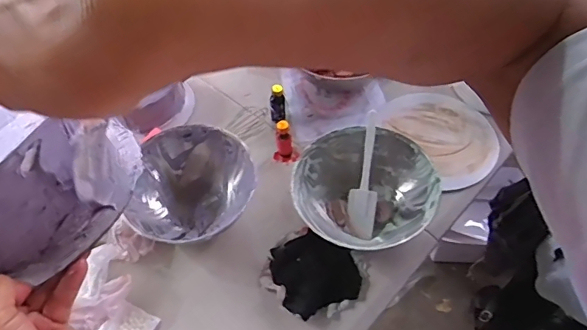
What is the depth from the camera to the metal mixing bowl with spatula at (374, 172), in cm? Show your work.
Edges: (310, 229), (420, 147)
Real size across the view ≈ 24.6 cm
Apparent size = √((420 - 310)² + (229 - 147)²) = 137 px
Focal length ≈ 470 px
Distance = focal length × real size / apparent size = 470 × 24.6 / 137 = 84.4 cm
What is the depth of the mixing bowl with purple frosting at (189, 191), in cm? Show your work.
Edges: (135, 184), (256, 184)
Real size across the view ≈ 22.4 cm
Apparent size = 256 - 135 = 121 px
Distance = focal length × real size / apparent size = 470 × 22.4 / 121 = 87.0 cm
